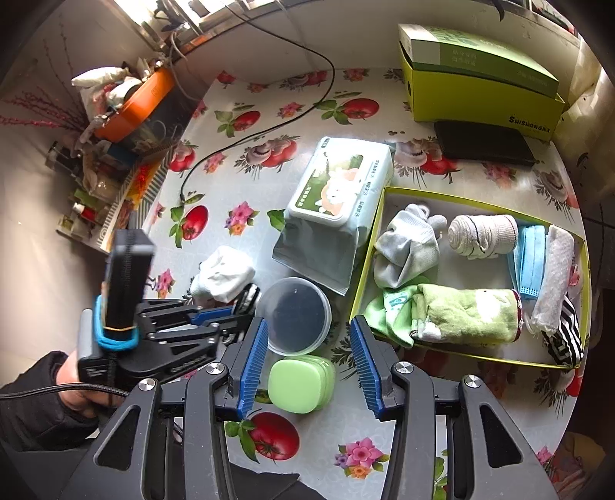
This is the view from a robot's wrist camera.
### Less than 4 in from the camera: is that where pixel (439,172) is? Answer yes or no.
No.

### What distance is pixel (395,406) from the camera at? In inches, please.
2.5 in.

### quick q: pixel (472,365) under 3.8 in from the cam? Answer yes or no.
No.

